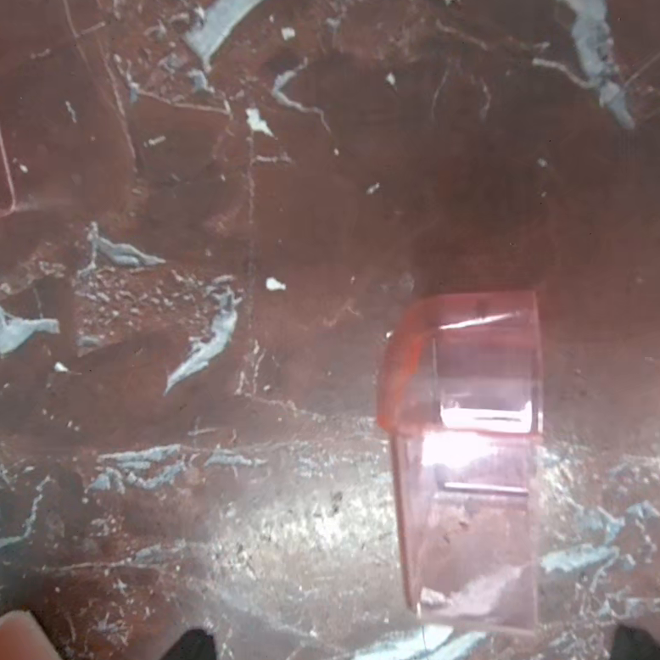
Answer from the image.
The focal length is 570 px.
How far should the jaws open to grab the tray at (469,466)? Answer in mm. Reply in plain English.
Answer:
Looks like 43 millimetres.
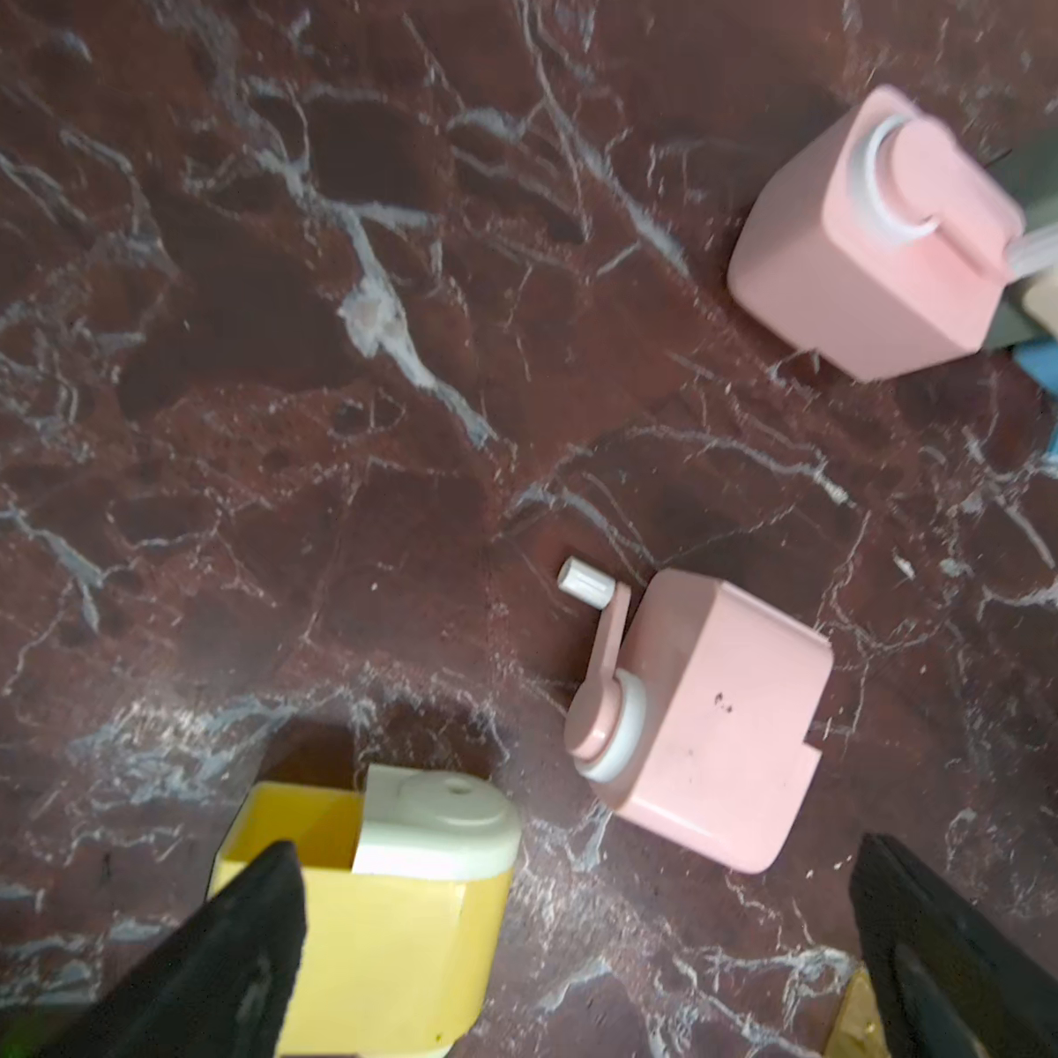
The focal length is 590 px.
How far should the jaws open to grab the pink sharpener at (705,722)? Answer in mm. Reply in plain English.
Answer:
Looks like 82 millimetres.
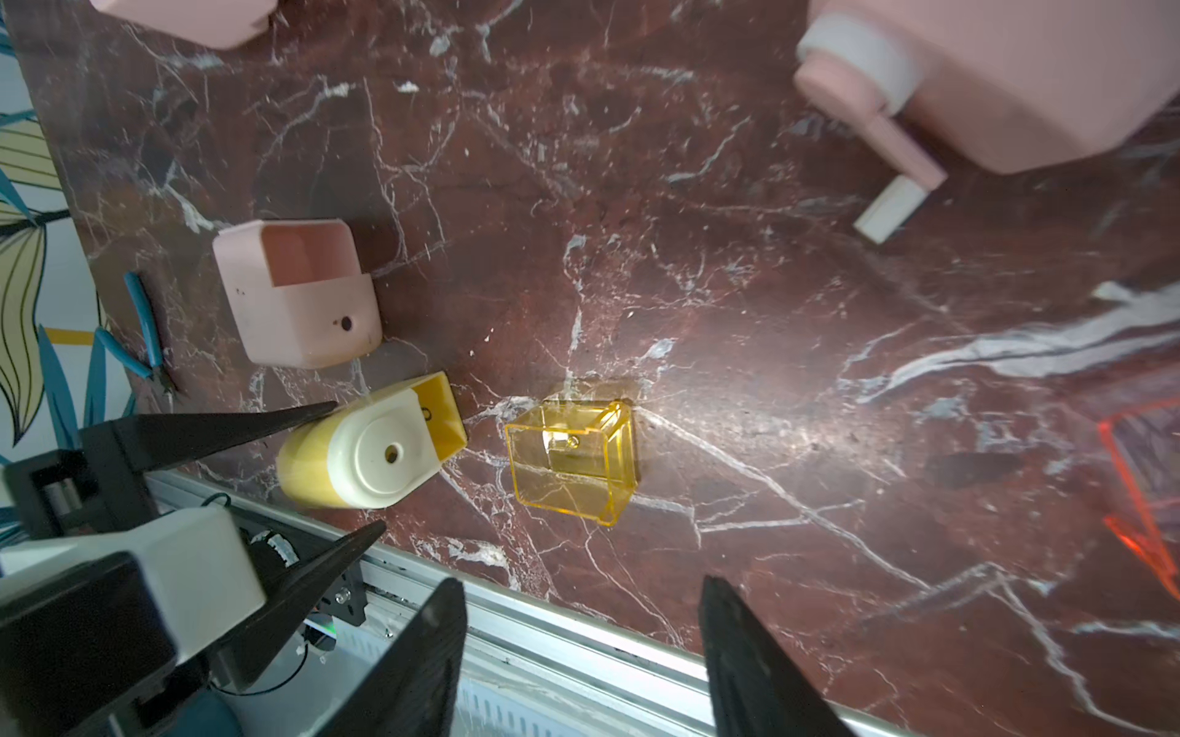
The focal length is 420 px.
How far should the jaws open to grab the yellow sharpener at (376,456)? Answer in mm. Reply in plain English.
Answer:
Looks like 51 millimetres.
